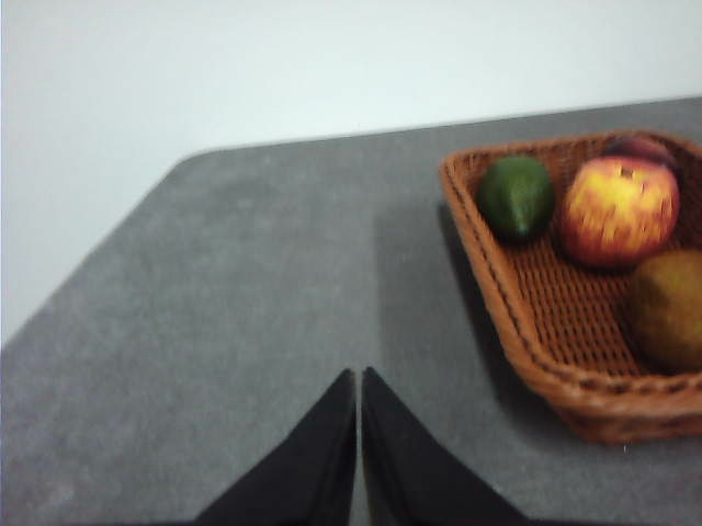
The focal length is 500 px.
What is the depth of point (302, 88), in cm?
67.7
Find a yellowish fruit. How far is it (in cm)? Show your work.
Position in the image: (668, 310)
Edge pixels: (661, 253), (661, 365)
Size in the image = 365 - 253 = 112 px
Actual size ≈ 5.9 cm
Distance from the camera = focal length · actual size / size in the image = 500 · 5.9 / 112 = 26.3 cm
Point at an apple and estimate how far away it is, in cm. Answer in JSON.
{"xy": [620, 212], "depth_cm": 30.4}
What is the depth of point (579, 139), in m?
0.41
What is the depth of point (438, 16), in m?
0.63
